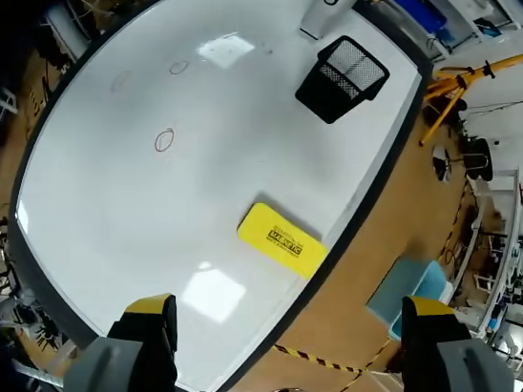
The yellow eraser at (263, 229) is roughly 5 cm across.
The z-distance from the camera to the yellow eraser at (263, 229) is 23 cm.
